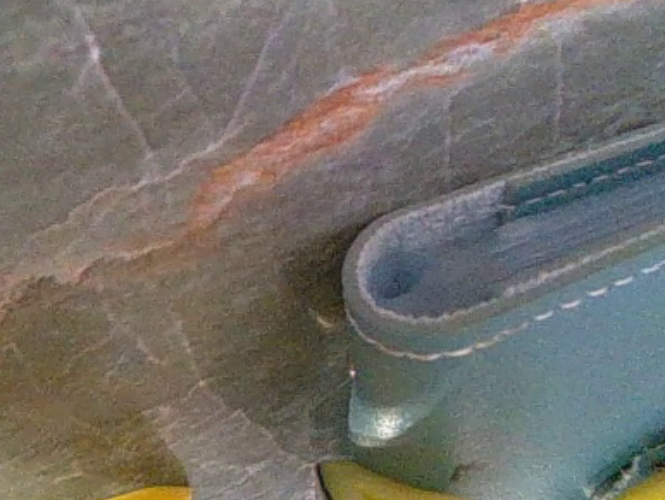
- distance camera the surface at (6, 468)
(Unit: mm) Just the number.
= 72
- Find the depth of the surface at (515, 111). (Unit: mm) Just the number.
= 74
- which one closer to camera, the surface at (35, 290) or the surface at (379, 428)?
= surface at (35, 290)
- What depth does the camera see the surface at (405, 297) at, in mm? Just the number.
= 72
- Estimate how far from the lens the surface at (323, 181) is. (Unit: mm) Just the number.
= 68
